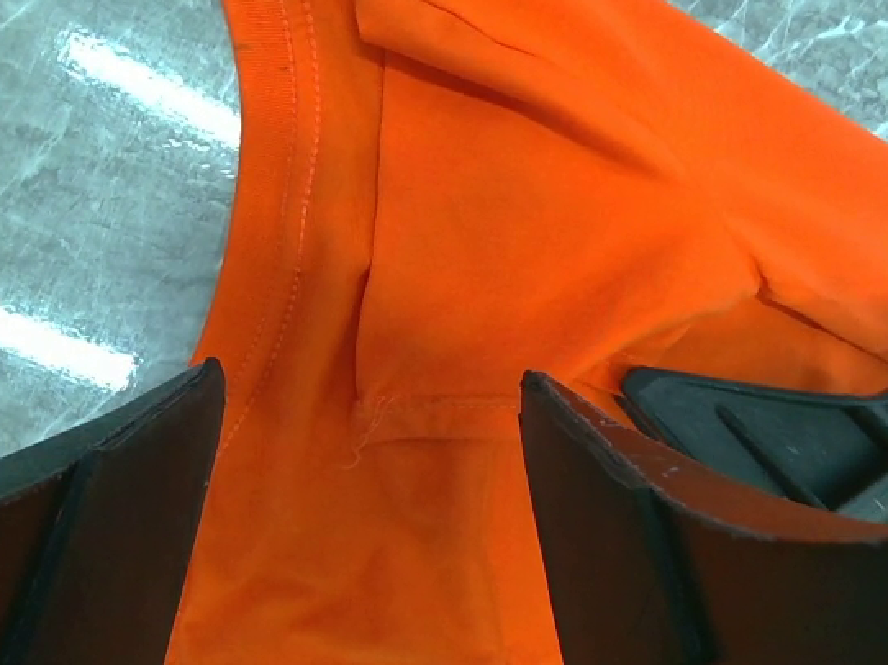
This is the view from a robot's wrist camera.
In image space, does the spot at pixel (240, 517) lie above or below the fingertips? below
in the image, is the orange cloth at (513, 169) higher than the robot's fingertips yes
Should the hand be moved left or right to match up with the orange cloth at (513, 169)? right
